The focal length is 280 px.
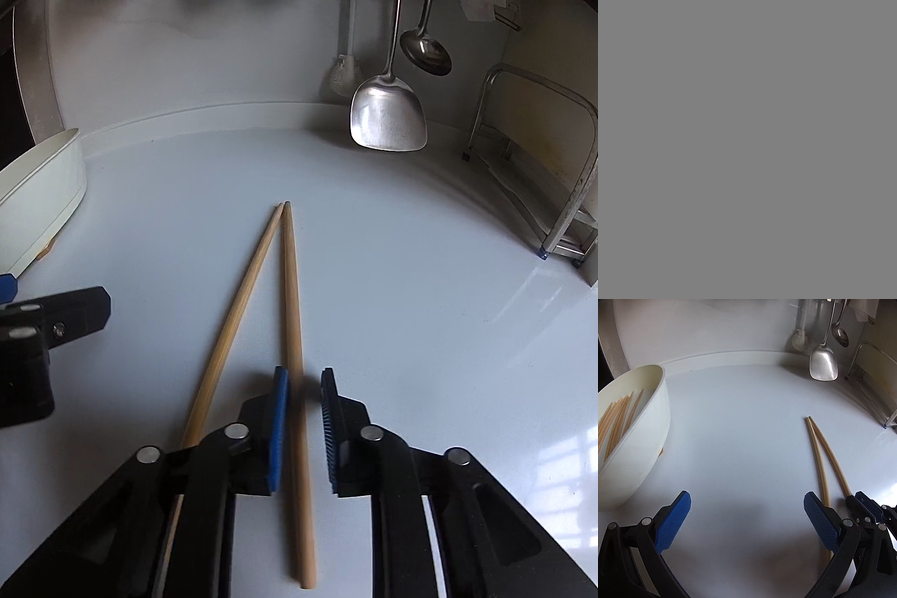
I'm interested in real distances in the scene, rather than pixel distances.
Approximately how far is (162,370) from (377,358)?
11.0 cm

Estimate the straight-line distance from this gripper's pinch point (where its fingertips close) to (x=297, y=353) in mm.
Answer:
19

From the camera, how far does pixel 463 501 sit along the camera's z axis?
0.046m

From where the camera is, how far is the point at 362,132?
27.6cm

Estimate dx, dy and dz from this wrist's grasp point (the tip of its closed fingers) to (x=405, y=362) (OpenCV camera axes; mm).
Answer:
(53, -10, 8)

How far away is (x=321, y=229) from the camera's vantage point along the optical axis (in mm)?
199

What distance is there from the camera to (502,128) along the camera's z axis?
25.6 cm

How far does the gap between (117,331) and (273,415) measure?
0.117 metres

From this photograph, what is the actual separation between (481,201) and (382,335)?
0.222m

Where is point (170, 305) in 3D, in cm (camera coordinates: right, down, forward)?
(-7.6, 0.3, 15.5)

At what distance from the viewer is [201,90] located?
306 millimetres

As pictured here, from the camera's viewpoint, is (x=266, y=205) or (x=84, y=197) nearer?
(x=266, y=205)

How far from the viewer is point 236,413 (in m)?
0.119

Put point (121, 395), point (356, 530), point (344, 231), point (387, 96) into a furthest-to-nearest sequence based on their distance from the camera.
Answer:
point (387, 96), point (344, 231), point (121, 395), point (356, 530)

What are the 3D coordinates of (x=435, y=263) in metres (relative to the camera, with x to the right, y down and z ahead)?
(0.096, -0.026, 0.182)

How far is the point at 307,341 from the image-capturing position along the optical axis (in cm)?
14.3

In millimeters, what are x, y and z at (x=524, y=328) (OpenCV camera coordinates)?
(156, 18, 149)

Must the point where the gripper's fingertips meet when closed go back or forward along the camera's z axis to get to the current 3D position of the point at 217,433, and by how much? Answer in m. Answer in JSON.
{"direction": "back", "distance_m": 0.053}

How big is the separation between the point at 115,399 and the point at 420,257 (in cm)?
20.9

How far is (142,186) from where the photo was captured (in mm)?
250

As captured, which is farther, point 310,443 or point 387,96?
point 387,96

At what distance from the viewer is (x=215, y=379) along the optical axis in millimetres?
126

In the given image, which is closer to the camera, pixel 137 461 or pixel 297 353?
pixel 137 461

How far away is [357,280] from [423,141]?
0.783 ft

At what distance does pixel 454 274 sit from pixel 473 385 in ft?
0.271

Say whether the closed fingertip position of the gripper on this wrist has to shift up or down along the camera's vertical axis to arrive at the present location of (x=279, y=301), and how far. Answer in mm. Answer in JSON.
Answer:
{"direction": "up", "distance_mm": 41}

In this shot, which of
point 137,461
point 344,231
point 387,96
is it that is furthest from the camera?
point 387,96
